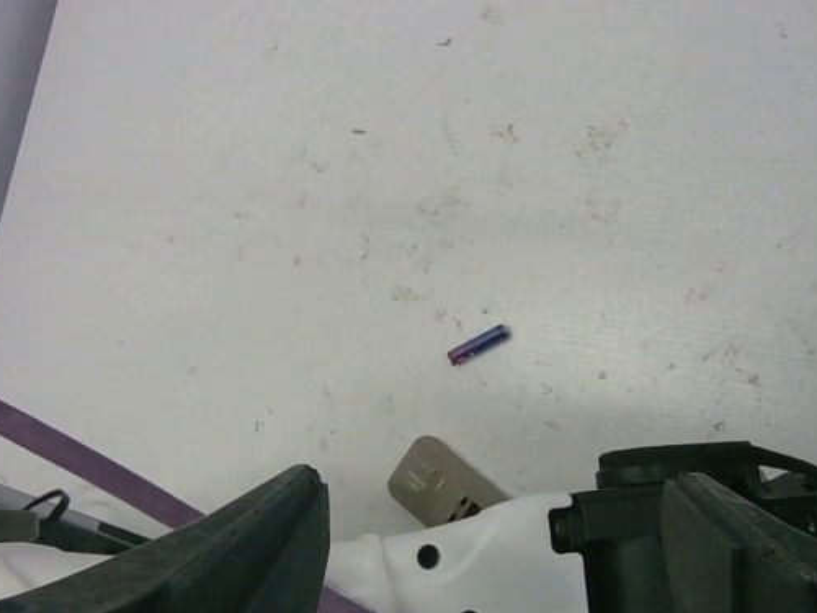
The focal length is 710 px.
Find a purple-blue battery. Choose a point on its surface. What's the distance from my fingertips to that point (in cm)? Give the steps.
Where the fingertips would meet: pixel (493, 478), depth ≈ 14.9 cm
Purple-blue battery: pixel (495, 334), depth ≈ 47.3 cm
Ahead = object depth - fingertip depth = 47.3 - 14.9 = 32.4 cm
Right of the fingertips ≈ -0.5 cm
Down from the fingertips ≈ -5.6 cm
Distance = sqrt(ahead^2 + right^2 + down^2) = sqrt(32.4^2 + (-0.5)^2 + (-5.6)^2) = 32.9 cm
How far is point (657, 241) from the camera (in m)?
0.450
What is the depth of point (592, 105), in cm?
47.9
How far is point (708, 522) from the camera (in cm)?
11.8
